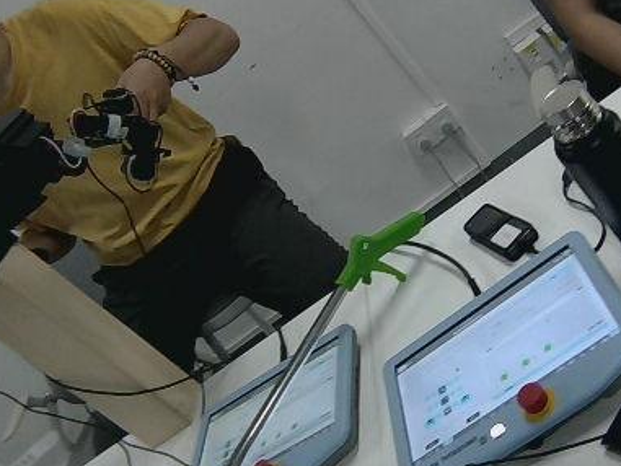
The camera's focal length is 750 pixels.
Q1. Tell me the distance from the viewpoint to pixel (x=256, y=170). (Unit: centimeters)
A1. Along the camera's viewing axis, pixel (x=256, y=170) is 163.0 cm out.

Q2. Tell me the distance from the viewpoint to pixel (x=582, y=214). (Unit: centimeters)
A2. Along the camera's viewing axis, pixel (x=582, y=214) is 92.6 cm out.

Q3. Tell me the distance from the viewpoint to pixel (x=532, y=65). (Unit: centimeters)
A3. Along the camera's viewing axis, pixel (x=532, y=65) is 222.6 cm out.

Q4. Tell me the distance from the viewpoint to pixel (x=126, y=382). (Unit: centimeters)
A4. Along the camera's viewing axis, pixel (x=126, y=382) is 123.5 cm out.

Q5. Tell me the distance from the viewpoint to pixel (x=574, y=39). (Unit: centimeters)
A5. Along the camera's viewing axis, pixel (x=574, y=39) is 133.6 cm out.

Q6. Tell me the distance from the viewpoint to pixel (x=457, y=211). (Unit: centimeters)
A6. Along the camera's viewing axis, pixel (x=457, y=211) is 113.4 cm out.

